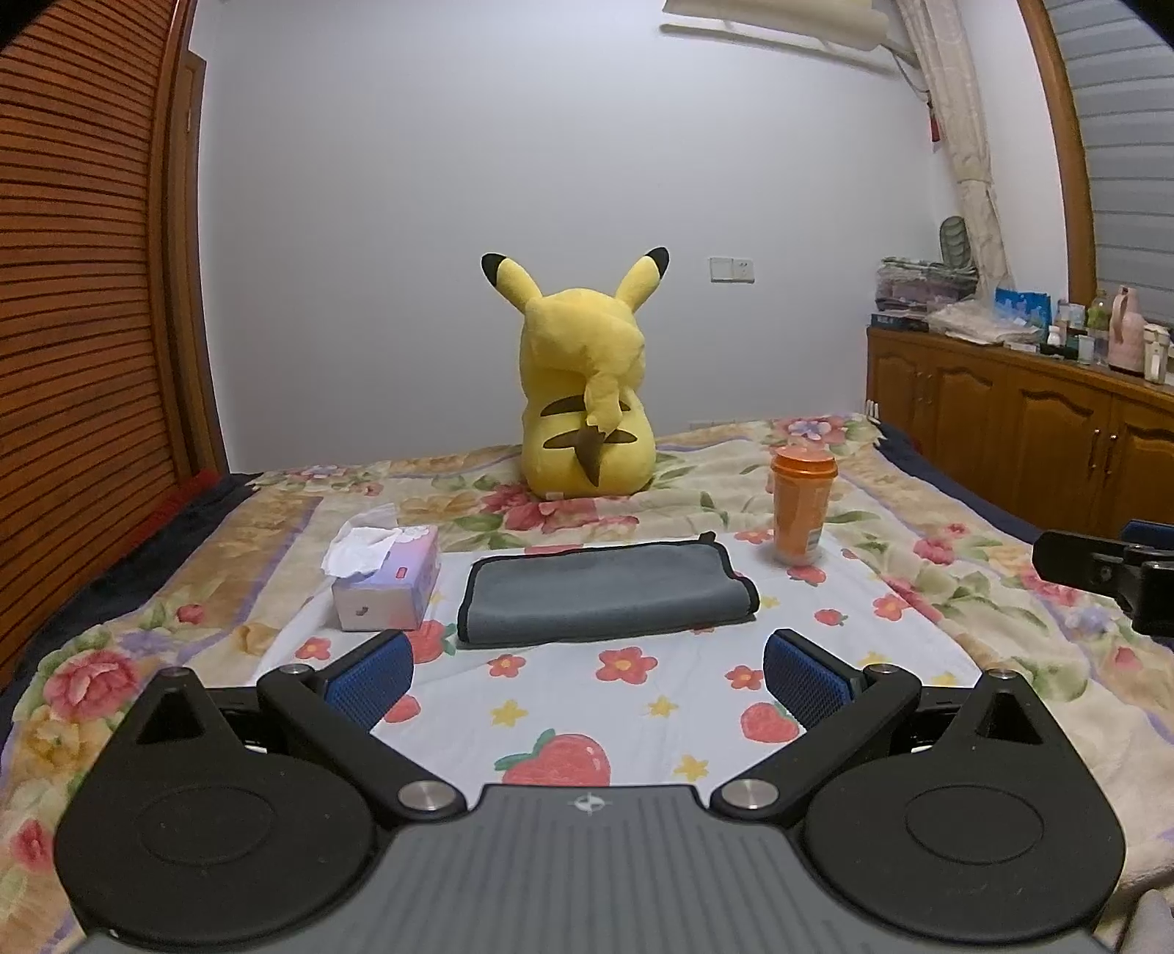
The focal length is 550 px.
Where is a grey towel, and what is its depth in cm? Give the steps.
Position in the image: (599, 595)
Edge pixels: (458, 608), (745, 577)
Size in pixels = sqrt((745 - 458)^2 + (608 - 577)^2) = 289 px
Real size ≈ 30.4 cm
Distance from the camera = focal length * real size / size in pixels = 550 * 30.4 / 289 = 57.9 cm
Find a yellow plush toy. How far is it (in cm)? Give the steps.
Position in the image: (584, 390)
Edge pixels: (575, 287), (582, 497)
Size in pixels = sqrt((582 - 575)^2 + (497 - 287)^2) = 210 px
Real size ≈ 36.3 cm
Distance from the camera = focal length * real size / size in pixels = 550 * 36.3 / 210 = 95.1 cm
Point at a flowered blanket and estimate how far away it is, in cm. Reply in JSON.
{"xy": [954, 529], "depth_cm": 73.8}
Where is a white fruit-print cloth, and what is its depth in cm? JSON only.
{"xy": [632, 705], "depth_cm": 42.9}
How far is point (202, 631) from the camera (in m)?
0.518
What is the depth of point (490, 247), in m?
1.696
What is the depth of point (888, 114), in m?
1.589
